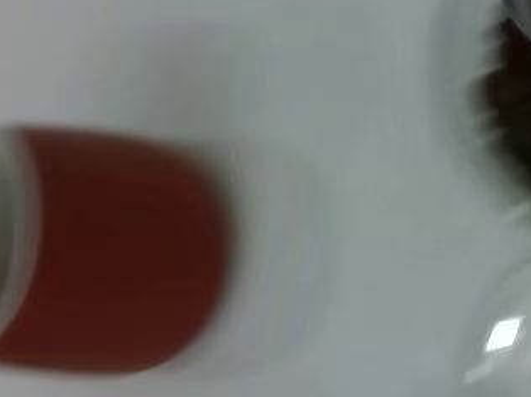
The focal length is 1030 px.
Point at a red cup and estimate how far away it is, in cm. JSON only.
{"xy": [75, 252], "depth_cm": 33.5}
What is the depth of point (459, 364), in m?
0.32
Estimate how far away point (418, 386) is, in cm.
33.0
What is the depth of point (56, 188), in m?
0.34
